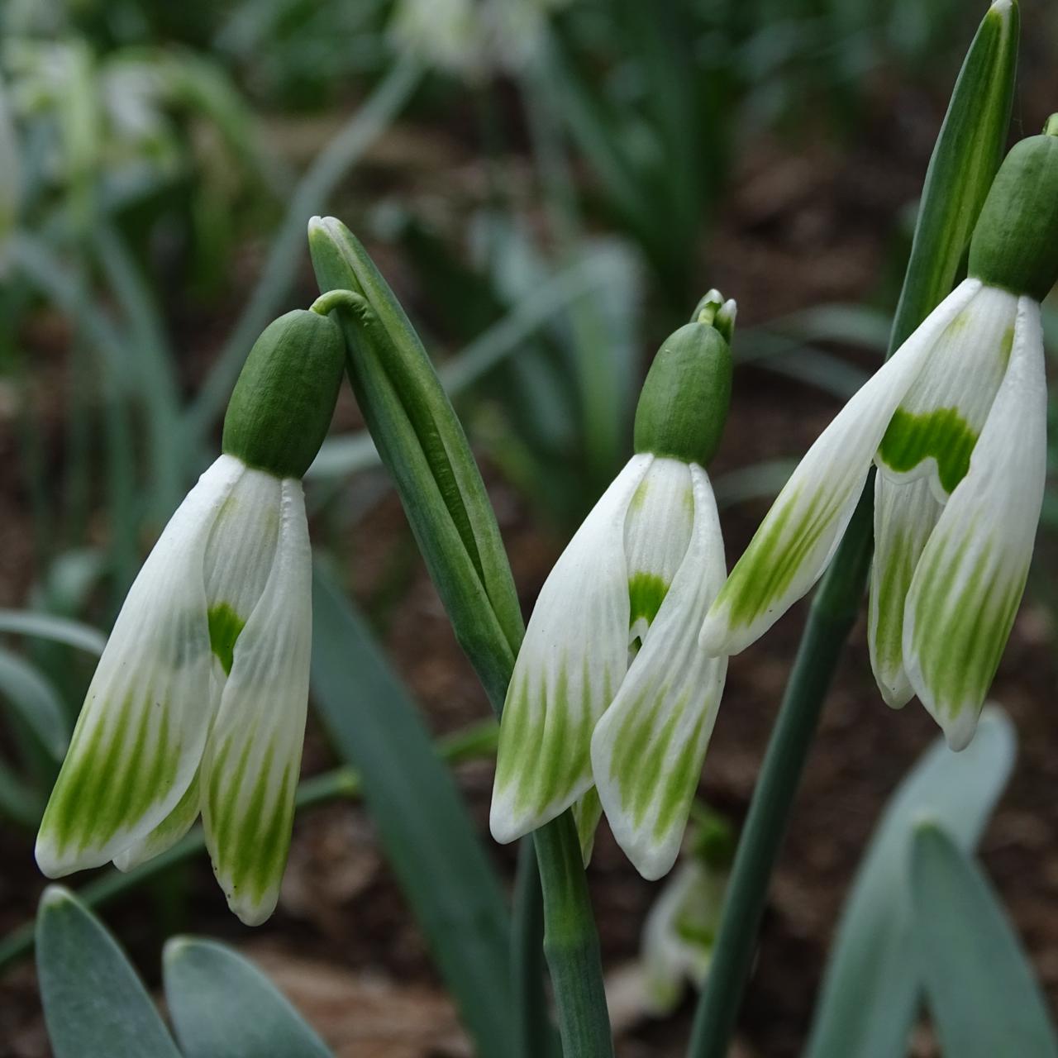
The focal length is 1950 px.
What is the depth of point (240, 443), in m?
0.11
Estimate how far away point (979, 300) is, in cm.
10.8
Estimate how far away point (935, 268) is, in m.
0.12
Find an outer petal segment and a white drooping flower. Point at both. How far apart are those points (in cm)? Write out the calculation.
Outer petal segment: pixel (979, 548), depth ≈ 10.5 cm
White drooping flower: pixel (210, 650), depth ≈ 11.1 cm
Gap across the image ≈ 4.3 cm
Depth gap = 11.1 - 10.5 = 0.6 cm
Distance = sqrt(gap across the image^2 + depth gap^2) = sqrt(4.3^2 + 0.6^2) = 4.3 cm
